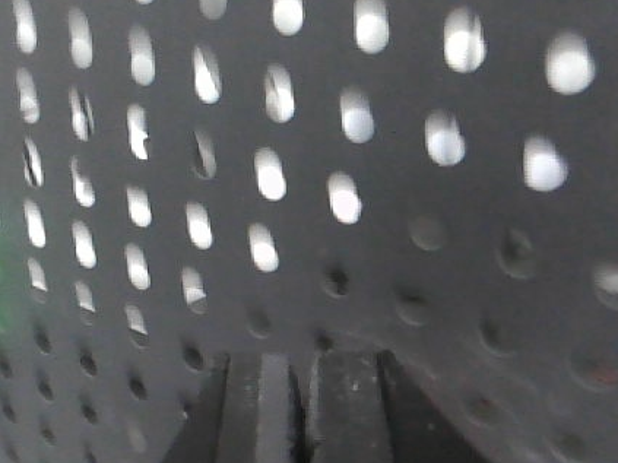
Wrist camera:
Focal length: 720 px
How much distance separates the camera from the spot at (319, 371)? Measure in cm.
Estimated at 10.9 cm.
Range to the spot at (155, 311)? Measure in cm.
It's roughly 17.2 cm from the lens.
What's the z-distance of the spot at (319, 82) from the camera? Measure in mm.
Somewhere near 135 mm.
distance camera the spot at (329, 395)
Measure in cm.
Somewhere near 10.3 cm.
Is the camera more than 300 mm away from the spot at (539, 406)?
Nope.
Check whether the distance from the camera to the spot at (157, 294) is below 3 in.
Nope.
